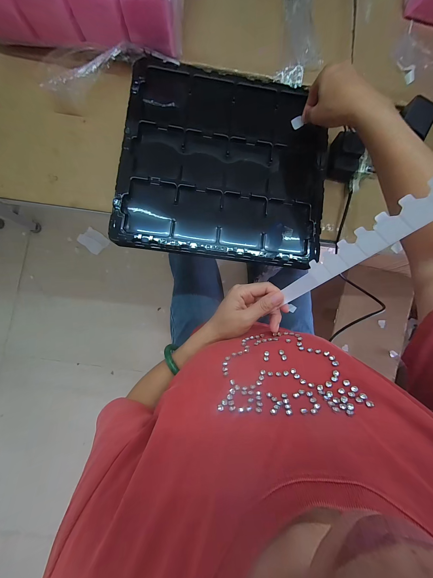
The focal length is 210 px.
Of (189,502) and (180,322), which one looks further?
(180,322)

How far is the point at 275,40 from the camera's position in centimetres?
42.1

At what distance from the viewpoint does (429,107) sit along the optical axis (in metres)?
0.41

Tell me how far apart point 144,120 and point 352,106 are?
0.33 m

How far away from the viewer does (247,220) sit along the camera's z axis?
420 mm

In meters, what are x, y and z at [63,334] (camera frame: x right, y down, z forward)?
(-0.784, 0.232, 1.093)

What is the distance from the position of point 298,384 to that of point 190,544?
16.6cm

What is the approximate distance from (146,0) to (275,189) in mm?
339

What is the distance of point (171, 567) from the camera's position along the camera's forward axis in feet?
0.46

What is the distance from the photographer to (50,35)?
0.37 m

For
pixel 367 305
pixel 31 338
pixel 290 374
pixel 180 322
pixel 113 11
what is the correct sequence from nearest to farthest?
pixel 290 374 → pixel 113 11 → pixel 180 322 → pixel 367 305 → pixel 31 338

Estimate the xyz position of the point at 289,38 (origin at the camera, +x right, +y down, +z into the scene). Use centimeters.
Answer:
(14.3, -49.3, 42.2)

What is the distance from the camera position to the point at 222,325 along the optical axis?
32.5cm

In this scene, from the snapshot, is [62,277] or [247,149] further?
[62,277]

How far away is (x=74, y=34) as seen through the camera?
36.8cm

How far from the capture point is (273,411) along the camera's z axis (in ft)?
0.70

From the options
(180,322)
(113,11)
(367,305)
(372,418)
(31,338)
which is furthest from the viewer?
(31,338)

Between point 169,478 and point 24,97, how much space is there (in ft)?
2.06

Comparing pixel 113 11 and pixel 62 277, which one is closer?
pixel 113 11

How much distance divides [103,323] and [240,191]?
101.9cm

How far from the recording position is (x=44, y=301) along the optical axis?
107.3 centimetres

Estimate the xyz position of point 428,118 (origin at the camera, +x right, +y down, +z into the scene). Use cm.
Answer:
(41.1, -33.0, 41.5)

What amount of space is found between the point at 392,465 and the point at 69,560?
243mm
